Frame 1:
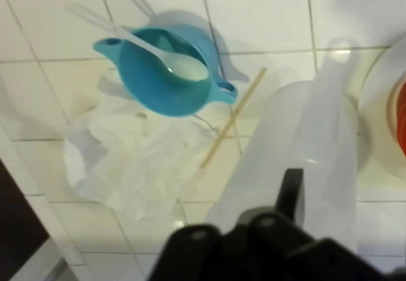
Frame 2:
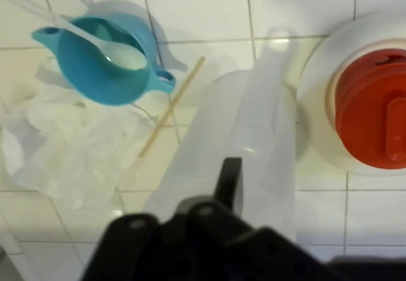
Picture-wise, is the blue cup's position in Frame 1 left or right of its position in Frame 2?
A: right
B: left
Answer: A
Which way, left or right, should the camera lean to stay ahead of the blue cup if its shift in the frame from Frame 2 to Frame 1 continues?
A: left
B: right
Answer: B
